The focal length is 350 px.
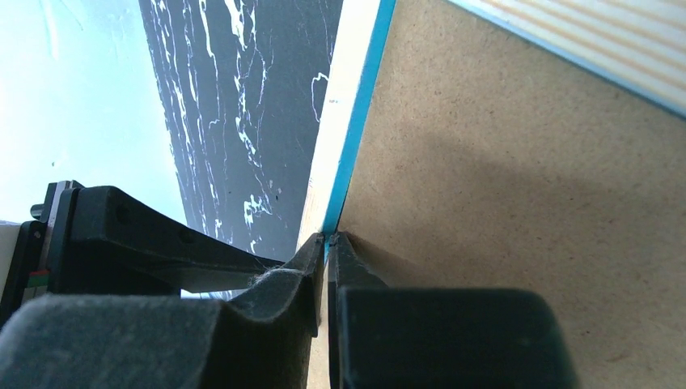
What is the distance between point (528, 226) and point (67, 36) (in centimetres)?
47.1

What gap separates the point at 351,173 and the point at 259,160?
11.6cm

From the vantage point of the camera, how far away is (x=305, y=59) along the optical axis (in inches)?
6.14

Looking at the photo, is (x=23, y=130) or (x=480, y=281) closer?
(x=480, y=281)

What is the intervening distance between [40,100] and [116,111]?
0.069 meters

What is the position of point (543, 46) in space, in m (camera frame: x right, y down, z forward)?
(0.039, -0.030, 0.068)

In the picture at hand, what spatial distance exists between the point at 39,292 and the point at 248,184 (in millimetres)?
156

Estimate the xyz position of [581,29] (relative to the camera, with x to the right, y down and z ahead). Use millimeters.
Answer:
(43, -30, 63)

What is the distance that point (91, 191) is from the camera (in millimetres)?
128

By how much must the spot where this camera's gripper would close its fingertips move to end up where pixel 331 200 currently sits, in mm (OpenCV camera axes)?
(3, -17, -9)

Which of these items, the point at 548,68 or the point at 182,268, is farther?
the point at 182,268

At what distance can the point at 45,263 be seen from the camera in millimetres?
120

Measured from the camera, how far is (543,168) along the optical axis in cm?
7.5

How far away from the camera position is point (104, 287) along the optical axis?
0.135 m

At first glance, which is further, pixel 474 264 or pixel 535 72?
pixel 474 264

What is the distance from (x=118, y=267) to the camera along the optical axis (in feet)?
0.472

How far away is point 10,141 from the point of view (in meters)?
0.374

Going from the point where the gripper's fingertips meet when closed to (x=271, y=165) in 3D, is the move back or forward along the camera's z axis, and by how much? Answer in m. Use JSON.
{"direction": "forward", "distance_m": 0.068}

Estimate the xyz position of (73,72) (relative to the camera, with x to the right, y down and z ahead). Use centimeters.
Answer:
(-29.7, -13.7, 38.0)

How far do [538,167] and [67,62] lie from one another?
47.3cm

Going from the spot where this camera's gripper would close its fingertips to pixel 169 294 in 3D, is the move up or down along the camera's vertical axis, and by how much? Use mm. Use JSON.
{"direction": "down", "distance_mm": 31}

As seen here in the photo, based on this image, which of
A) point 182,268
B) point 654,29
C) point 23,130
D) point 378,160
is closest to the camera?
point 654,29

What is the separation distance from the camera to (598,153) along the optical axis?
0.216ft

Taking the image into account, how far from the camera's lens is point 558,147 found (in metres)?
0.071

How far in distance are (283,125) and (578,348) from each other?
0.576 ft

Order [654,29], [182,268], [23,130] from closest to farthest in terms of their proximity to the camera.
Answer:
[654,29]
[182,268]
[23,130]

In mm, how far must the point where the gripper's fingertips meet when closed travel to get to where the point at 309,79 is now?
71
